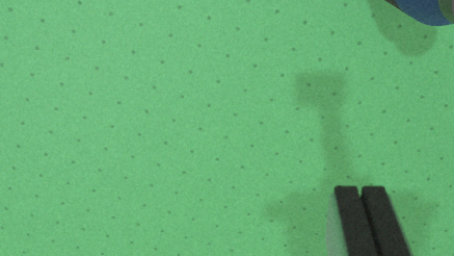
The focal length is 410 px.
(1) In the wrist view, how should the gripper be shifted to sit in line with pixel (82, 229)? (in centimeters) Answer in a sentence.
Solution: You point straight at pixel (82, 229) after moving 19.0cm left and 20.8cm down.
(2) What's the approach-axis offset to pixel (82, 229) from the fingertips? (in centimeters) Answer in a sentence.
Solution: The remaining forward travel before the fingers are even with pixel (82, 229) is 19.6cm.
